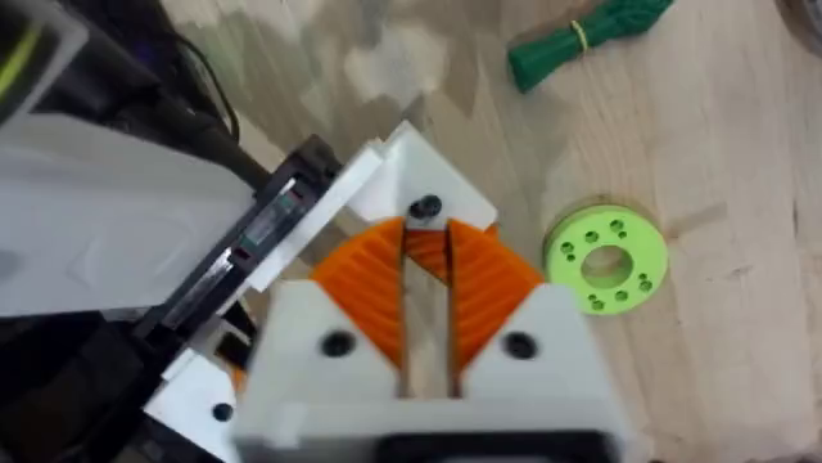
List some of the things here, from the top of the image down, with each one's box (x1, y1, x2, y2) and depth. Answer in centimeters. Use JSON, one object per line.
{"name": "green plastic bundle", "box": [507, 0, 673, 93], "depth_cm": 30.6}
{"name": "lime green round disc", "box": [546, 204, 668, 315], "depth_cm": 37.3}

